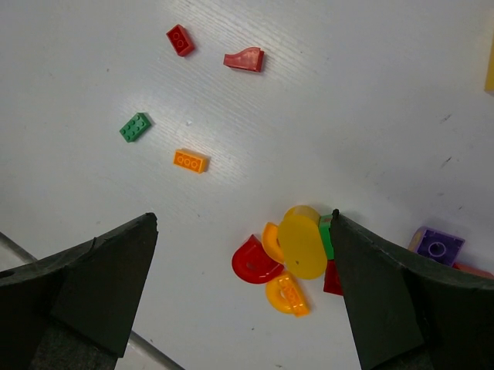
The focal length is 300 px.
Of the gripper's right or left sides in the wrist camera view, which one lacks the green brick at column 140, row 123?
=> Right.
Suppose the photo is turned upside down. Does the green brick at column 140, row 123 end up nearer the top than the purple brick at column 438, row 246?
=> No.
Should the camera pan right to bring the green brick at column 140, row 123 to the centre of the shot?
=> No.
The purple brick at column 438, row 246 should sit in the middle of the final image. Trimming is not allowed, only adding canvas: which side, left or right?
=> Right.
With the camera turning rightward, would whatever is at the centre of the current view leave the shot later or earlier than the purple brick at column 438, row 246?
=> Earlier.
